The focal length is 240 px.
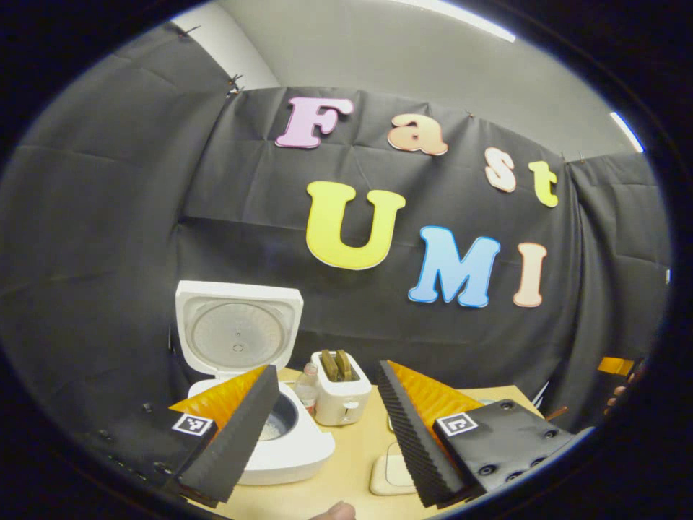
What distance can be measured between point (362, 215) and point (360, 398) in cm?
70.7

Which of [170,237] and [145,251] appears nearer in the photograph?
[145,251]

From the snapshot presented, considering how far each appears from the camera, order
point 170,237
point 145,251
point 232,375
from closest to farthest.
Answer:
point 232,375
point 145,251
point 170,237

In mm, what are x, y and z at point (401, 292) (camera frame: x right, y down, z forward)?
(214, 139, 863)

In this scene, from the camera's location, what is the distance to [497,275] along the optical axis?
843mm

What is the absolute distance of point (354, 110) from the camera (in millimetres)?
888

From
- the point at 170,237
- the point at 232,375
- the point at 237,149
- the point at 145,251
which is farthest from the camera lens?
the point at 237,149

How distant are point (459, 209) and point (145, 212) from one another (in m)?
1.248

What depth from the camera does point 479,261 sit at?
0.843 metres

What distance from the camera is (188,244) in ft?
2.703

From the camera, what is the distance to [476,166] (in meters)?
0.858

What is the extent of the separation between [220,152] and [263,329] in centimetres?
96.3

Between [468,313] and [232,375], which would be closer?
[232,375]

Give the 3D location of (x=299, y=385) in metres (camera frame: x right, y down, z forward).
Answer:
(-0.116, 0.371, 0.510)

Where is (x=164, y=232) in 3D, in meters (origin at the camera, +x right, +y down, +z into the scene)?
(-0.742, -0.136, 0.722)

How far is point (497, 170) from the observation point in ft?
2.789

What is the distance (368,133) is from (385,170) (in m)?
0.229

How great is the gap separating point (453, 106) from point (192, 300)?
1.436m

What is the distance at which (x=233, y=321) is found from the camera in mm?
427

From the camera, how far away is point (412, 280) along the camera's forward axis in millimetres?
864

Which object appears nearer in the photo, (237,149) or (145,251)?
(145,251)

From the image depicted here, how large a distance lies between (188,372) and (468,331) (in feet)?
4.345

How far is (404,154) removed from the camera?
2.851ft
